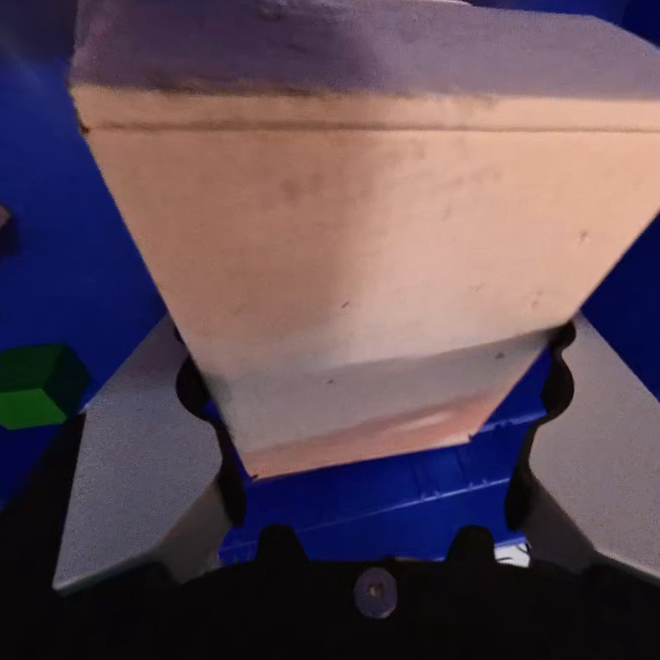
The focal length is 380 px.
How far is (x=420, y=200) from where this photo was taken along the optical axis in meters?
0.066

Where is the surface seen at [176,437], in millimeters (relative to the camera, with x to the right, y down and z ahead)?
(-30, 21, 80)

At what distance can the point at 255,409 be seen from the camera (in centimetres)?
11.9

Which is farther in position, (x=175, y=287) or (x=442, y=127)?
(x=175, y=287)

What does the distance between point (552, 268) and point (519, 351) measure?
36 millimetres

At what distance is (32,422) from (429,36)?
204mm

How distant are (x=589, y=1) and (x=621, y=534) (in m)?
0.148

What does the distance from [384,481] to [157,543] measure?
0.138 m

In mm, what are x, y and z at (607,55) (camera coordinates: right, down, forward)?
(52, -52, 65)

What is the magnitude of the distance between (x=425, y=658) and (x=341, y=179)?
0.216 ft

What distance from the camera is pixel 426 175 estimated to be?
0.205 feet

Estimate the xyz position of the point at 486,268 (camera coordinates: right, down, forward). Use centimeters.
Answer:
(3.5, -1.4, 8.2)

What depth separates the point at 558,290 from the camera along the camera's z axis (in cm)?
9.1

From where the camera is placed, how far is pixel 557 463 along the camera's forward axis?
6.6 centimetres

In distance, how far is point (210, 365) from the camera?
0.099m

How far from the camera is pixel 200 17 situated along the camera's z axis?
6.3 cm

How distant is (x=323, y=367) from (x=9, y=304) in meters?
0.139

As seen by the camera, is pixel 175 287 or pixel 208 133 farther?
pixel 175 287

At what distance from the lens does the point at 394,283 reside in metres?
0.083

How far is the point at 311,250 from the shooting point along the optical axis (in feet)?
0.240
